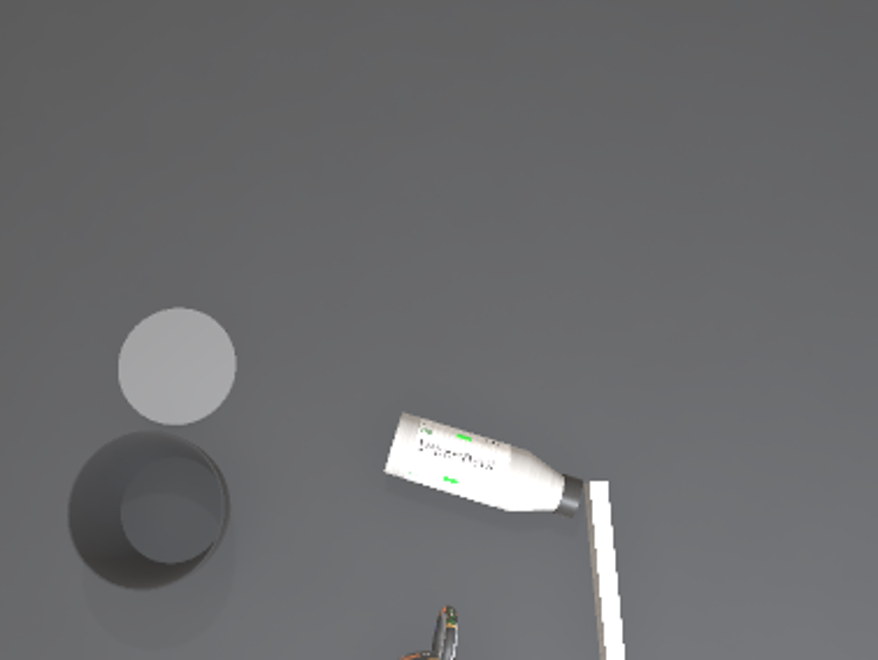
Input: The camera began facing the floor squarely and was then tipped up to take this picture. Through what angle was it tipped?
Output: 12 degrees
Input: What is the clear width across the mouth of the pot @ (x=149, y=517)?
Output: 0.103 m
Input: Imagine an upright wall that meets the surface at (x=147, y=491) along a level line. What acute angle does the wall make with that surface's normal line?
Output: 0 degrees
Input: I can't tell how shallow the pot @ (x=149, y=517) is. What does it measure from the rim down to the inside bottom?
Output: 0.078 m
